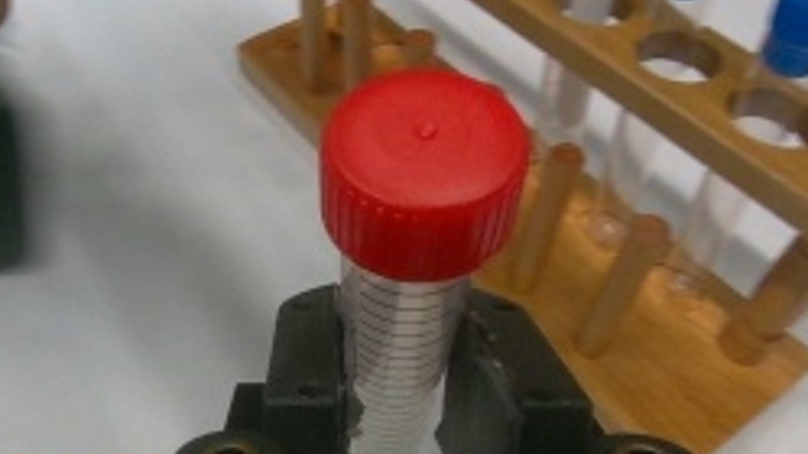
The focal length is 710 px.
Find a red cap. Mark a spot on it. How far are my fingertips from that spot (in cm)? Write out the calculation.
Where the fingertips would meet: pixel (382, 351), depth ~ 11.2 cm
Red cap: pixel (426, 134), depth ~ 5.6 cm
Forward = object depth - fingertip depth = 5.6 - 11.2 = -5.6 cm
Right of the fingertips ~ -0.1 cm
Down from the fingertips ~ -2.1 cm
Total distance = sqrt(forward**2 + right**2 + down**2) = sqrt((-5.6)**2 + (-0.1)**2 + (-2.1)**2) = 6.0 cm
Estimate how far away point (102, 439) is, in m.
0.220
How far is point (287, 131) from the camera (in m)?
0.297
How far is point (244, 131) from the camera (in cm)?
29.7
